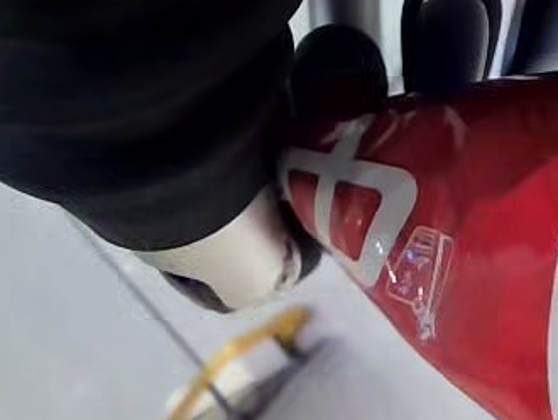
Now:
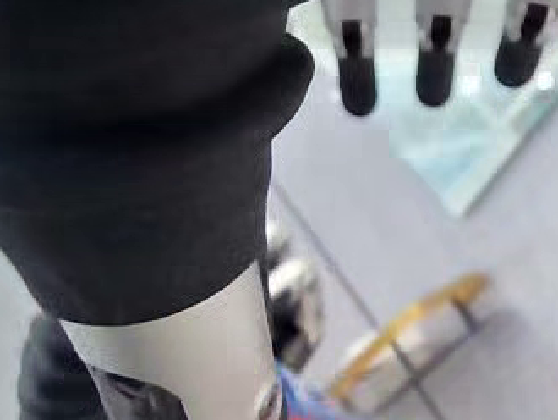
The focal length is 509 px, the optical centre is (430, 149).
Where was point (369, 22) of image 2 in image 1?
on the gripper
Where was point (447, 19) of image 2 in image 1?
on the gripper
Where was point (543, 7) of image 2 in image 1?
on the gripper
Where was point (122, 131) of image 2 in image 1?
on the gripper
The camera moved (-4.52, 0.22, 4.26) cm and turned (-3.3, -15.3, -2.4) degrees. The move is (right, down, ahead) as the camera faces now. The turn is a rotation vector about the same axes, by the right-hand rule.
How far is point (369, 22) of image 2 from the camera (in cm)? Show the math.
Match in image 1: it moves with the camera, so can't triangulate
Estimated depth ≈ 12.5 cm
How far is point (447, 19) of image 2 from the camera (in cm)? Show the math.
Match in image 1: it moves with the camera, so can't triangulate
Estimated depth ≈ 15.6 cm
